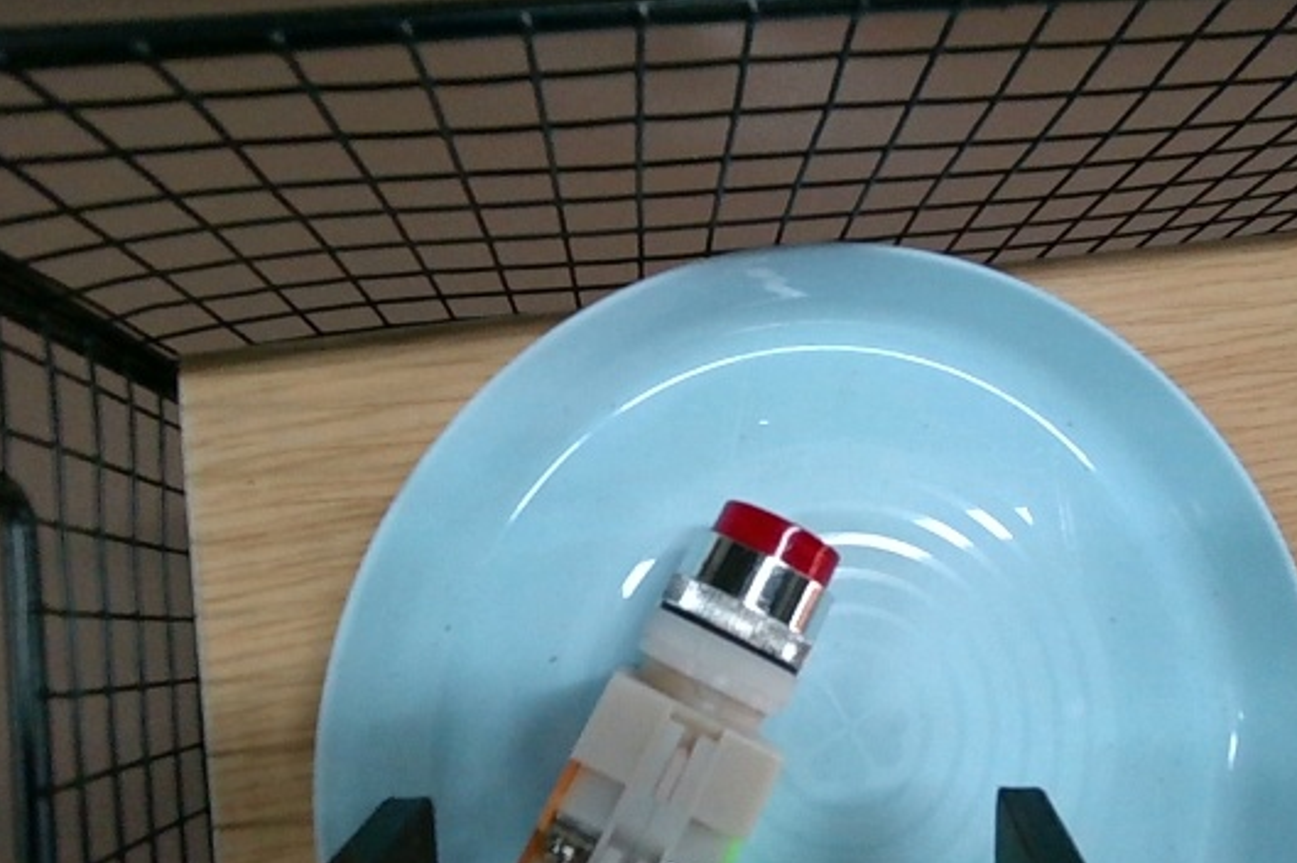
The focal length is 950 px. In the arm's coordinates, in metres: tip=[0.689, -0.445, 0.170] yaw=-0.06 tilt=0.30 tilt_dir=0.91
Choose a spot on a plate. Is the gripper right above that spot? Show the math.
Plate: at (1070, 614)
Where the gripper would land: (720, 813)
Error right in the image ≈ 0.074 m
Error up in the image ≈ 0.034 m
Image right, in the arm's axes = (cos(yaw), sin(yaw)) = (cos(-0.06), sin(-0.06)) = (0.998, -0.060)
Image up, in the arm's axes = (-sin(yaw), cos(yaw)) = (0.060, 0.998)
Move = error right × image right + error up × image up = 0.074 × (0.998, -0.060) + 0.034 × (0.060, 0.998) = (0.076, 0.029) m
Target = tip + move = (0.689, -0.445) + (0.076, 0.029) = (0.765, -0.416) m
Length of the move = √(0.076² + 0.029²) = 0.081 m
Lined up (within 0.02 m)? 0.081 ≥ 0.02, so no
